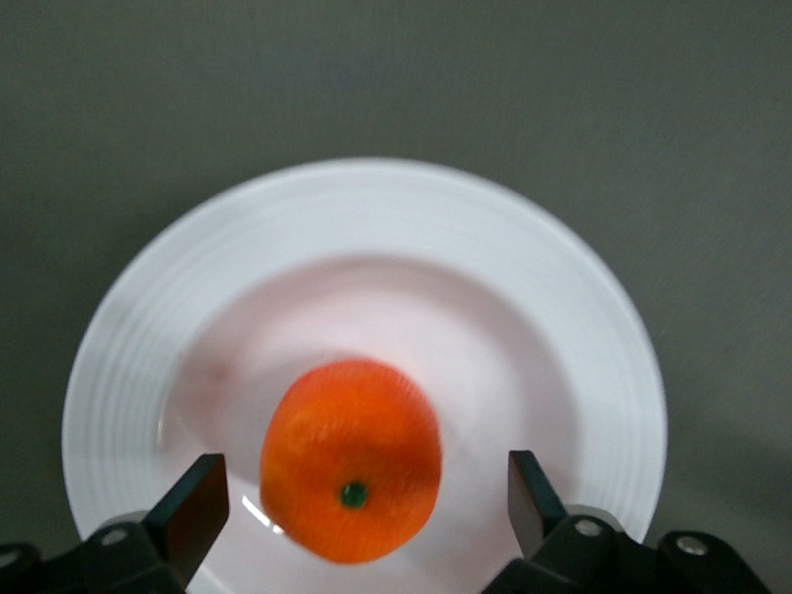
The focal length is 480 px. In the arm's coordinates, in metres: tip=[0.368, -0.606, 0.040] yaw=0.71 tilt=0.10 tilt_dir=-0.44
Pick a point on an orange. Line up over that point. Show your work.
Orange: pixel (354, 460)
Spot straight below the gripper: (369, 483)
Gap right in the image: about -0.004 m
Gap up in the image: about 0.014 m
Image right, in the arm's axes = (cos(yaw), sin(yaw)) = (cos(0.71), sin(0.71)) = (0.758, 0.652)
Image up, in the arm's axes = (-sin(yaw), cos(yaw)) = (-0.652, 0.758)
Move = gap right * image right + gap up * image up = -0.004 * (0.758, 0.652) + 0.014 * (-0.652, 0.758) = (-0.012, 0.008) m
Target = tip + move = (0.368, -0.606) + (-0.012, 0.008) = (0.356, -0.598) m
Distance to move = sqrt((-0.012)^2 + 0.008^2) = 0.014 m
Already lined up (within 0.02 m)? 0.014 < 0.02, so yes
